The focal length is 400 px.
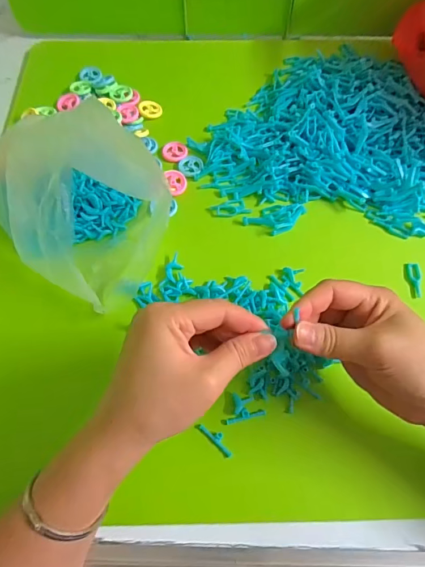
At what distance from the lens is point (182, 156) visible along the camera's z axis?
46.0cm

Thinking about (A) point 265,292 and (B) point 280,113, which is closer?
(A) point 265,292

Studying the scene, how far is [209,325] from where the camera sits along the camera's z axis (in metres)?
0.260

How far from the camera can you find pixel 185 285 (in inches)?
15.00

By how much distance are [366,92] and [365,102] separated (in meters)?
0.011

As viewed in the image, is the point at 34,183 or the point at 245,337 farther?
the point at 34,183

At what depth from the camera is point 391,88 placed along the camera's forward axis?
47.6 cm

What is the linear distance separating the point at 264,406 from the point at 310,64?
435 mm

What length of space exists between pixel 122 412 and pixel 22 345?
16.9 cm

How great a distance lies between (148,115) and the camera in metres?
0.485

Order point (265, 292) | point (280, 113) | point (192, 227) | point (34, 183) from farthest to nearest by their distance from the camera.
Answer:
point (280, 113)
point (192, 227)
point (265, 292)
point (34, 183)

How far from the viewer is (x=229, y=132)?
45.9cm

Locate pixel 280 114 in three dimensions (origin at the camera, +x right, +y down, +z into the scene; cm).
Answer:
(8.0, -19.9, 46.9)

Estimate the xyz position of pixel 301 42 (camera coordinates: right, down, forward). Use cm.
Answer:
(12.6, -34.0, 56.1)

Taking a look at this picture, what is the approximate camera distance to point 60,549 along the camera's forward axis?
0.239 metres

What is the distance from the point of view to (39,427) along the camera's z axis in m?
0.343

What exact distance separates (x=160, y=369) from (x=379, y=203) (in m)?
0.313

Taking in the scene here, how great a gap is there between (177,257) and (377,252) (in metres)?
0.207

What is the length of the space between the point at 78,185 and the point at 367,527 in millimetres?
397

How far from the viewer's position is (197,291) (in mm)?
380

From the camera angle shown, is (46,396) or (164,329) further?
(46,396)

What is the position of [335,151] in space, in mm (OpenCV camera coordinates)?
(134, -144, 436)

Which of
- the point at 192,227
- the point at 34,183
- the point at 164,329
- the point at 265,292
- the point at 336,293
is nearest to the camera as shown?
the point at 164,329
